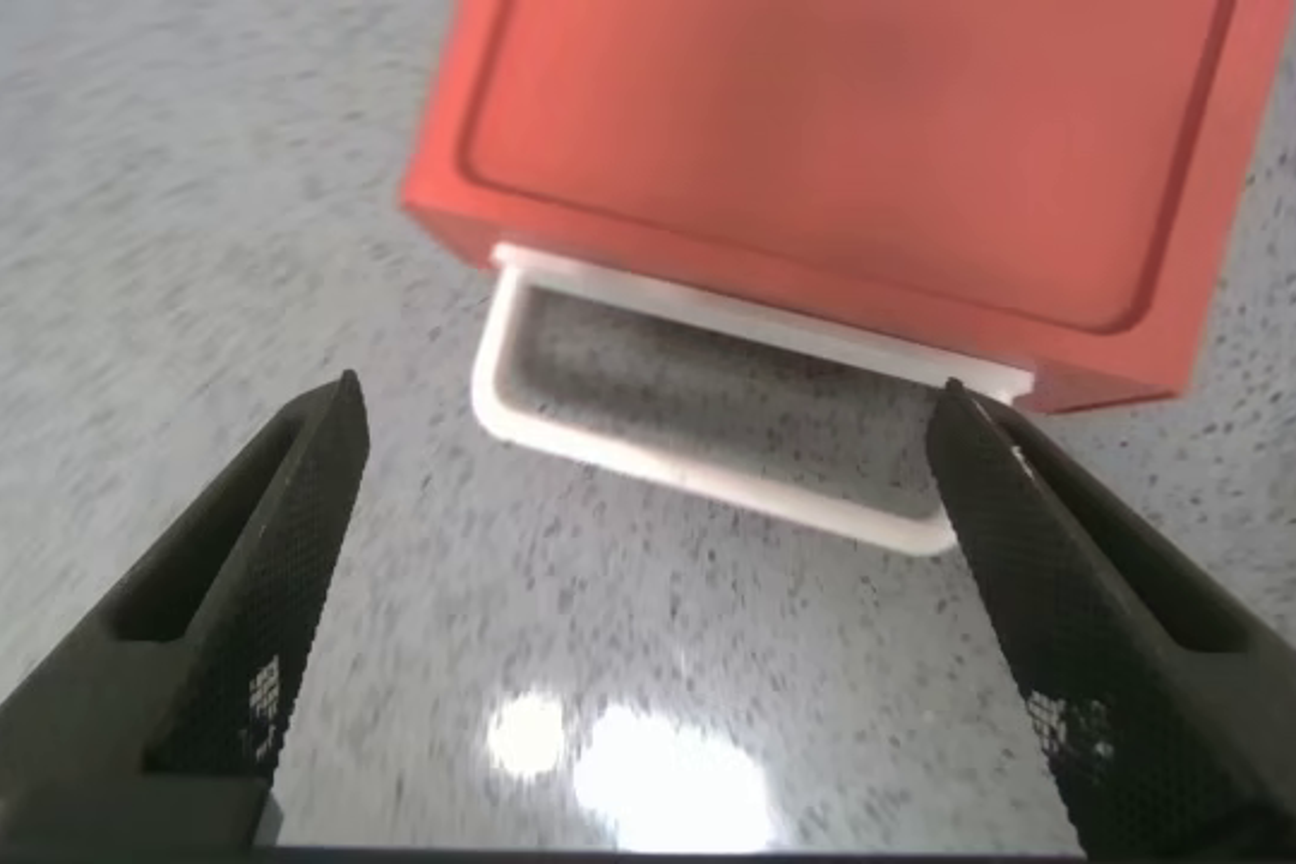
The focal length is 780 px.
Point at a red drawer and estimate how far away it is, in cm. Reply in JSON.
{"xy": [834, 166], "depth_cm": 19.3}
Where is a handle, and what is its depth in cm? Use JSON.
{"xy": [694, 474], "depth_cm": 22.4}
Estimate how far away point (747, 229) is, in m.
0.193
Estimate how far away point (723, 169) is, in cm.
19.6
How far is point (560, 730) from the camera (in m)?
0.270
